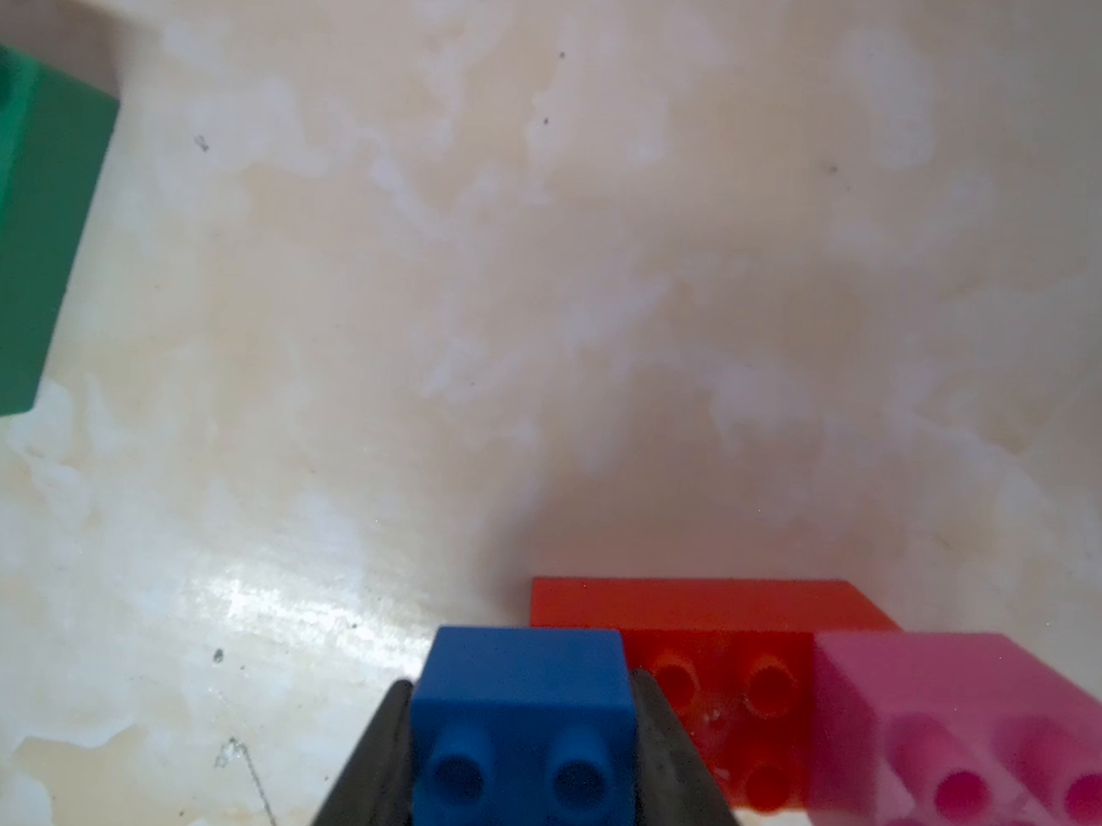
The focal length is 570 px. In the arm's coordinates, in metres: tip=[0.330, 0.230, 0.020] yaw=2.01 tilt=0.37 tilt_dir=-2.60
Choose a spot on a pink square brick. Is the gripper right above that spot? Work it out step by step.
Pink square brick: pixel (965, 779)
Going straight down, the gripper lands at: (530, 715)
Gap right in the image ~ 0.057 m
Gap up in the image ~ 0.006 m (as if seen from straight overhead; perspective puts the point's pixel below the landing spot)
Image right, in the arm's axes = (cos(yaw), sin(yaw)) = (cos(2.01), sin(2.01)) = (-0.425, 0.905)
Image up, in the arm's axes = (-sin(yaw), cos(yaw)) = (-0.905, -0.425)
Move = gap right * image right + gap up * image up = 0.057 * (-0.425, 0.905) + 0.006 * (-0.905, -0.425) = (-0.030, 0.049) m
New position = tip + move = (0.330, 0.230) + (-0.030, 0.049) = (0.300, 0.279) m
Distance to move = sqrt((-0.030)**2 + 0.049**2) = 0.057 m
Lined up (within 0.02 m)? 0.057 >= 0.02, so no
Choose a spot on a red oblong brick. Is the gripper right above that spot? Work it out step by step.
Red oblong brick: pixel (707, 611)
Going straight down, the gripper lands at: (530, 715)
Gap right in the image ~ 0.030 m
Gap up in the image ~ 0.015 m
Image right, in the arm's axes = (cos(yaw), sin(yaw)) = (cos(2.01), sin(2.01)) = (-0.425, 0.905)
Image up, in the arm's axes = (-sin(yaw), cos(yaw)) = (-0.905, -0.425)
Move = gap right * image right + gap up * image up = 0.030 * (-0.425, 0.905) + 0.015 * (-0.905, -0.425) = (-0.026, 0.021) m
New position = tip + move = (0.330, 0.230) + (-0.026, 0.021) = (0.304, 0.251) m
Distance to move = sqrt((-0.026)**2 + 0.021**2) = 0.033 m
Lined up (within 0.02 m)? 0.033 >= 0.02, so no
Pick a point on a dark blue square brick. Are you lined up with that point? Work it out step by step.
Dark blue square brick: pixel (524, 768)
Going straight down, the gripper lands at: (530, 715)
Gap right in the image ~ 0.000 m
Gap up in the image ~ 0.007 m (as if seen from straight overhead; perspective puts the point's pixel below the landing spot)
Image right, in the arm's axes = (cos(yaw), sin(yaw)) = (cos(2.01), sin(2.01)) = (-0.425, 0.905)
Image up, in the arm's axes = (-sin(yaw), cos(yaw)) = (-0.905, -0.425)
Move = gap right * image right + gap up * image up = 0.000 * (-0.425, 0.905) + 0.007 * (-0.905, -0.425) = (-0.006, -0.003) m
New position = tip + move = (0.330, 0.230) + (-0.006, -0.003) = (0.324, 0.227) m
Distance to move = sqrt((-0.006)**2 + (-0.003)**2) = 0.007 m
Lined up (within 0.02 m)? 0.007 < 0.02, so yes
